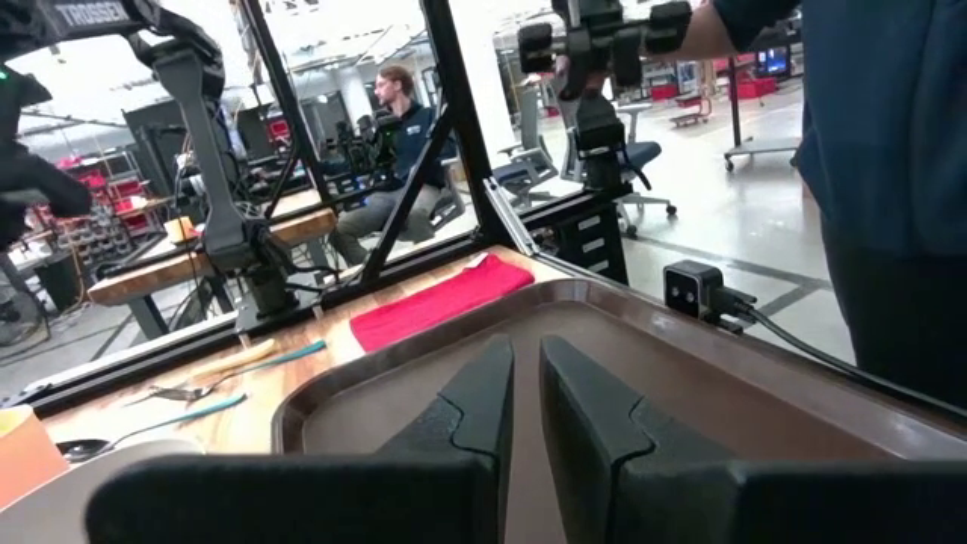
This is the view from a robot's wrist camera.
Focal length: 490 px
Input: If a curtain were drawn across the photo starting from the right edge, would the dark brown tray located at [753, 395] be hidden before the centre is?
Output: Yes.
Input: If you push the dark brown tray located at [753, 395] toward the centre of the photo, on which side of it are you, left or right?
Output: Right.
